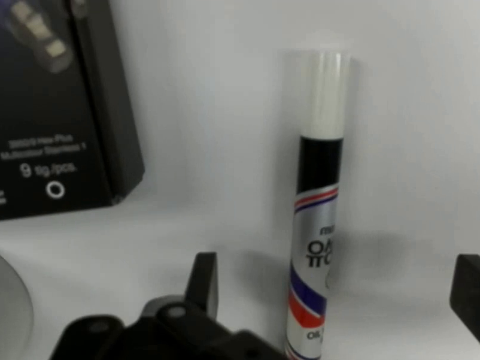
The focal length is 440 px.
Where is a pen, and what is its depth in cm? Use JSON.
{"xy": [316, 239], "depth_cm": 15.9}
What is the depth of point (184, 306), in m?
0.118
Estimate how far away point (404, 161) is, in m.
0.165
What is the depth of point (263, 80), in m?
0.153
